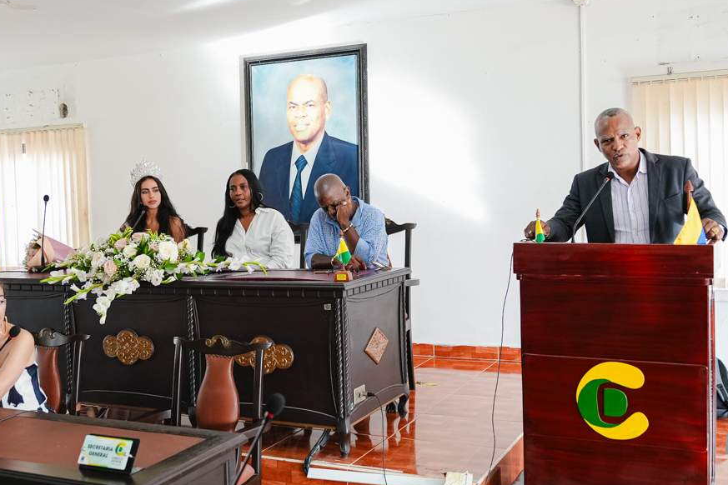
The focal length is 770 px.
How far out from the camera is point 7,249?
25.2ft

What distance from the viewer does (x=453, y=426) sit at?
4192mm

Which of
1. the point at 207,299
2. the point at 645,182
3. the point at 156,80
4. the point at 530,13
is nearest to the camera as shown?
the point at 645,182

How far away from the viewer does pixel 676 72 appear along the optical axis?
204 inches

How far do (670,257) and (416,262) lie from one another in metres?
3.54

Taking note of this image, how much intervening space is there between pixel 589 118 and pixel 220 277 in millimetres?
2924

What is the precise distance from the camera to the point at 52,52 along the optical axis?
22.3 ft

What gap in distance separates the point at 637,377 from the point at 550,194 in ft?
9.91

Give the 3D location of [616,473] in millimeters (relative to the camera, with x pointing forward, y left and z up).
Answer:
(2749, -887, -813)

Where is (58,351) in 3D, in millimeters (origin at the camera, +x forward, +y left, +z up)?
(4261, 1715, -610)

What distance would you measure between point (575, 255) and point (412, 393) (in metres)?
2.31

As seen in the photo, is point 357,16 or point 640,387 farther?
point 357,16

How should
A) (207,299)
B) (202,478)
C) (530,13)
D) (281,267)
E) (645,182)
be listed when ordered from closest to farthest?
(202,478)
(645,182)
(207,299)
(281,267)
(530,13)

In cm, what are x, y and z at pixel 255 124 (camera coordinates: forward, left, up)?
(648, 93, 101)

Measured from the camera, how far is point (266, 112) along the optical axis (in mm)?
6420

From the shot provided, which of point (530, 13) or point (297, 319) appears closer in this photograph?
point (297, 319)

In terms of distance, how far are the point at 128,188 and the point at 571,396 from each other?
17.4ft

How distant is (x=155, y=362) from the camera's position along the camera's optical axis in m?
4.15

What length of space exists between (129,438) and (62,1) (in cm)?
392

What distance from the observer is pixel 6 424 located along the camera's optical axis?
266cm

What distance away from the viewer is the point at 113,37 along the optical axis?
6261mm

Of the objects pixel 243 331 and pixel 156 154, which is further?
pixel 156 154

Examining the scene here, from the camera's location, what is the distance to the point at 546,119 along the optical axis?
5547 mm
